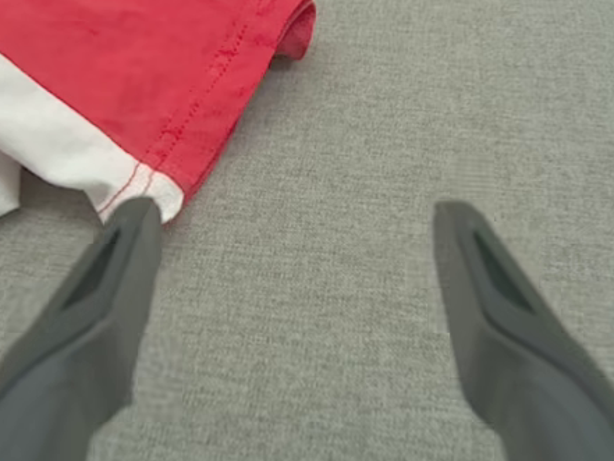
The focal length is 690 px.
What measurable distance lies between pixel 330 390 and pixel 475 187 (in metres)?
0.080

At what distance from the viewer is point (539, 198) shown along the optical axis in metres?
0.211

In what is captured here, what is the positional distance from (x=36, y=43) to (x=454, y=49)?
0.152 m

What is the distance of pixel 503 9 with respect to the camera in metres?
0.287

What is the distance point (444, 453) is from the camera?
0.163 metres

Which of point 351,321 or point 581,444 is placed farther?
point 351,321

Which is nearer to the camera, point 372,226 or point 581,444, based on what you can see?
point 581,444

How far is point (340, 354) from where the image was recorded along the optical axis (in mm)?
178

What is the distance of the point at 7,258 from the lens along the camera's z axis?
0.199m

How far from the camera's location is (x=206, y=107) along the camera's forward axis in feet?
0.713

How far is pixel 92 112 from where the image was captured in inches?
7.91

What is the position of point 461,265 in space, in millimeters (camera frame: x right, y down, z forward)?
(21, 5, 95)

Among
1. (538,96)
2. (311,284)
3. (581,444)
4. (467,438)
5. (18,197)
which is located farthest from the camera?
(538,96)

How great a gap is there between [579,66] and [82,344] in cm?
22.9

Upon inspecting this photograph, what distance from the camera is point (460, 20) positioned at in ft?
0.917

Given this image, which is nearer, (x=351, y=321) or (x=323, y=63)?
(x=351, y=321)

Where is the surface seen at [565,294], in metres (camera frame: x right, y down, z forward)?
(0.068, 0.017, 0.189)

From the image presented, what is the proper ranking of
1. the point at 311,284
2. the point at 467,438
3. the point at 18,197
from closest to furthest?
1. the point at 467,438
2. the point at 311,284
3. the point at 18,197

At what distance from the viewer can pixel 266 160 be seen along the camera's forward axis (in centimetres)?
22.2

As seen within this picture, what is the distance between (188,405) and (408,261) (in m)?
0.071

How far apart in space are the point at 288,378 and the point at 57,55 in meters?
0.119

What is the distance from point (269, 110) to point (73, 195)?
72mm

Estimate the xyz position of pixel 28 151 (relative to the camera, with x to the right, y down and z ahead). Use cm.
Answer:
(-7.7, -2.2, 18.7)
